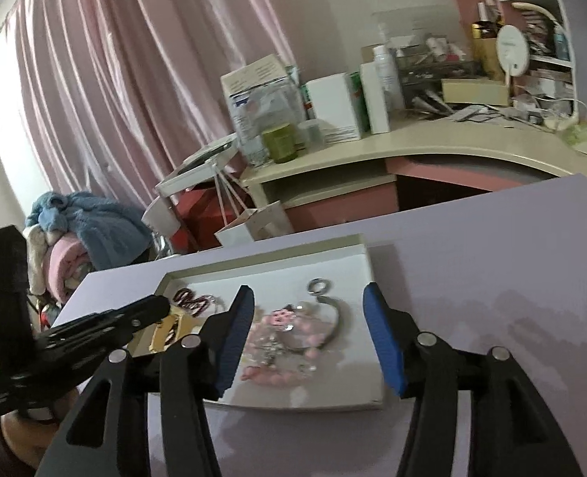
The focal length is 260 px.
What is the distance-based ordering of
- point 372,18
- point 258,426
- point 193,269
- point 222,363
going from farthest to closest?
point 372,18 > point 193,269 > point 258,426 > point 222,363

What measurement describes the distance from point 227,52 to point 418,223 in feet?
3.12

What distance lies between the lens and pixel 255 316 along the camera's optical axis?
0.28 m

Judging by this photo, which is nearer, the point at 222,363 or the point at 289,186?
the point at 222,363

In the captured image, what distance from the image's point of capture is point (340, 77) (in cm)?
56.4

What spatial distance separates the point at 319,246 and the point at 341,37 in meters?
0.87

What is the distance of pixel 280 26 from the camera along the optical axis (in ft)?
2.19

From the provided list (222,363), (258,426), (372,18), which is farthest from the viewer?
(372,18)

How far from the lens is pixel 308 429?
16.5 cm

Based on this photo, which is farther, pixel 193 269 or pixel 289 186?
pixel 289 186

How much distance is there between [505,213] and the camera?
25.2 cm

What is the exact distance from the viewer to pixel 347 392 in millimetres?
181

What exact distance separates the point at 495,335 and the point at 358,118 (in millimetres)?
624

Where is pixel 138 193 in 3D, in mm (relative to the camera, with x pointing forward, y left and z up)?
(1113, 766, 210)

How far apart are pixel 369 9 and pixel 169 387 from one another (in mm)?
1099

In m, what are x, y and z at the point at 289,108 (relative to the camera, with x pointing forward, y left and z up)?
(0.653, 0.015, 0.355)

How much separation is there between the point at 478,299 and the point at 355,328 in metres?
0.12

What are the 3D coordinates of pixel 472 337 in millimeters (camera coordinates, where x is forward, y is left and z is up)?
(171, -148, -86)

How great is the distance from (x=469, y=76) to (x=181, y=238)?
3.699ft

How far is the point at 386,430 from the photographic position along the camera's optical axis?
14.4cm

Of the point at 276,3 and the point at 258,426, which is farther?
the point at 276,3

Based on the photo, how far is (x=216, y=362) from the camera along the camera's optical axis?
0.246 feet

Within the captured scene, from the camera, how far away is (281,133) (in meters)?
0.64
